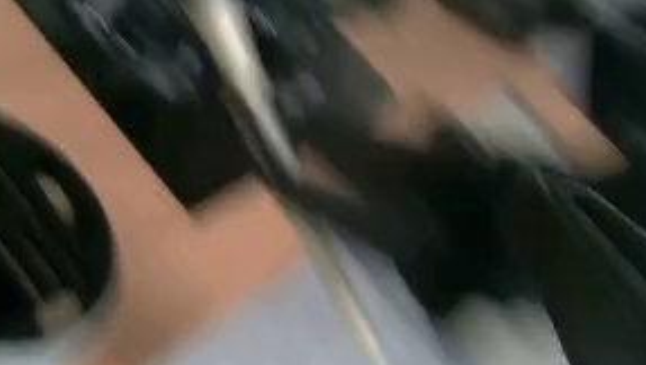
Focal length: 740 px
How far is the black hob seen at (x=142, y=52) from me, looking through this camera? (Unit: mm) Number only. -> 852
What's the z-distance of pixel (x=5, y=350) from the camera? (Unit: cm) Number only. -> 26
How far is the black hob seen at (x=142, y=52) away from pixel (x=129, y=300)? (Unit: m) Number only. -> 0.37
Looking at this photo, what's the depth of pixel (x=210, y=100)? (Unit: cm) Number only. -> 88
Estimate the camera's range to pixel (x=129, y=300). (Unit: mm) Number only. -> 586
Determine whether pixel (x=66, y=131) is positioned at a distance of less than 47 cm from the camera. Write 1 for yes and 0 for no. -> 0
